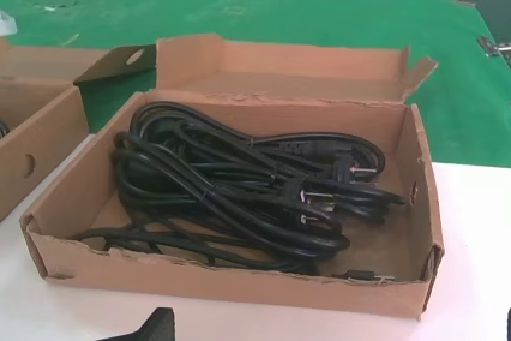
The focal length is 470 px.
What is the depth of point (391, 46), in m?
0.660
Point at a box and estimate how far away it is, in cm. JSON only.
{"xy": [283, 75], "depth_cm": 58.2}
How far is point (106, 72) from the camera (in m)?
0.466
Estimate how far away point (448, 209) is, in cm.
35.8
